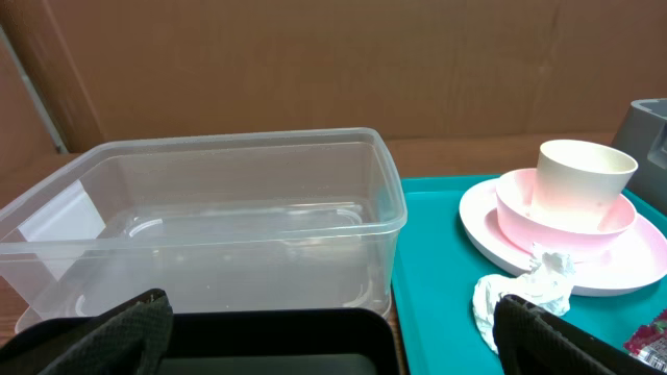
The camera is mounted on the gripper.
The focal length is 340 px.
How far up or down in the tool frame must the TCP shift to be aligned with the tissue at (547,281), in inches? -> down: 4.4 in
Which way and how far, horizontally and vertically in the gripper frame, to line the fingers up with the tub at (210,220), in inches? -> left: 6.0 in and down: 5.7 in
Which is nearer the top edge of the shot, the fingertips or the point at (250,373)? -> the fingertips
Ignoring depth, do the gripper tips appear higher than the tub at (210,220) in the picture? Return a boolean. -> false
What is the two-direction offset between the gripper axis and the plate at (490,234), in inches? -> right: 6.5 in and down: 5.0 in
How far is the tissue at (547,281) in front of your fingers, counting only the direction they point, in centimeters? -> 13.5 cm
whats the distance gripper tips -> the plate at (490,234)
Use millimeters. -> 307 mm
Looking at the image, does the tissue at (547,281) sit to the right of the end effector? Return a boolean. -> true
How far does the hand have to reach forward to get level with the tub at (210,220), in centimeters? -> 28.4 cm
